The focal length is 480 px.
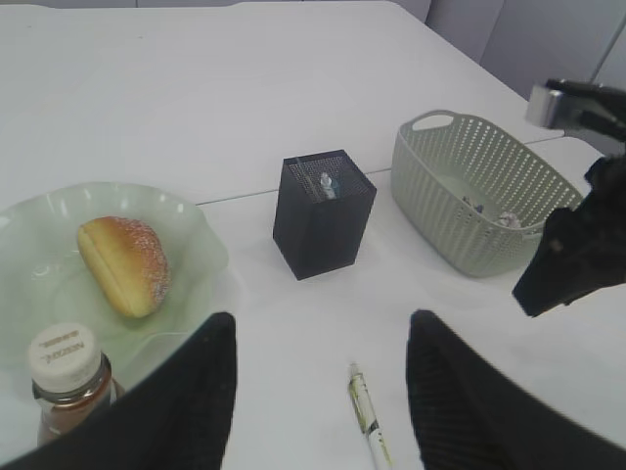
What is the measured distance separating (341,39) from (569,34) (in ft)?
1.601

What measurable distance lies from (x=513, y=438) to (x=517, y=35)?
1.276 m

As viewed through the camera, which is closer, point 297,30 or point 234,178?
point 234,178

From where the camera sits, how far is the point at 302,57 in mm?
908

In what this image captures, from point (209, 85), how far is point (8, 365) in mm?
520

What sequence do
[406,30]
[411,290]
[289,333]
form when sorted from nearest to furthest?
[289,333] < [411,290] < [406,30]

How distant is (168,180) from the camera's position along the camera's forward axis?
59.4 centimetres

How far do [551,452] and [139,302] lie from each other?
1.296 ft

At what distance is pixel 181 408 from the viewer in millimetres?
77

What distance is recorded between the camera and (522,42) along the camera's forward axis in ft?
3.786

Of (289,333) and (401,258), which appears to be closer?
(289,333)

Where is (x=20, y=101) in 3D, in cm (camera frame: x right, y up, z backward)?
(-40.4, 16.0, -66.7)

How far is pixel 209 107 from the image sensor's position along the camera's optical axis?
0.731 metres

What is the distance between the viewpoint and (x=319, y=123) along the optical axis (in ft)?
2.448

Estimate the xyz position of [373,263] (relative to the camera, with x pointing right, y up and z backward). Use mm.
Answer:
(67, -52, -543)

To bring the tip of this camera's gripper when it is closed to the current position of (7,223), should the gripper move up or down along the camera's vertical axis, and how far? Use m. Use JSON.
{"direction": "up", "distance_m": 0.027}

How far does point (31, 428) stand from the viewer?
0.365 metres

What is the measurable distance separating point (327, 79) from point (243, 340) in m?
0.552

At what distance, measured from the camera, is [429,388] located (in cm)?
10.0

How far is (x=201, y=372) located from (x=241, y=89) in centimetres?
74.2

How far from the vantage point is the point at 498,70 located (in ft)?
4.053

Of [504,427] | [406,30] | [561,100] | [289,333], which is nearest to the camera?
[504,427]

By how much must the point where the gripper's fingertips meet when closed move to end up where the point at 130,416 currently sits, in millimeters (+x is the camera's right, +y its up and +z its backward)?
(-30, 1, 46)

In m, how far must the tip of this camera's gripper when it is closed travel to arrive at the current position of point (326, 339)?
0.350

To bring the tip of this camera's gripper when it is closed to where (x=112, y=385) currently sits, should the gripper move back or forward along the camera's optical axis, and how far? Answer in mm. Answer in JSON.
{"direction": "forward", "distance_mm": 153}

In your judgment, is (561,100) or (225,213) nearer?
(561,100)

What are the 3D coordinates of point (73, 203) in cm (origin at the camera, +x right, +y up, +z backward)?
(-23.8, 1.5, -48.1)
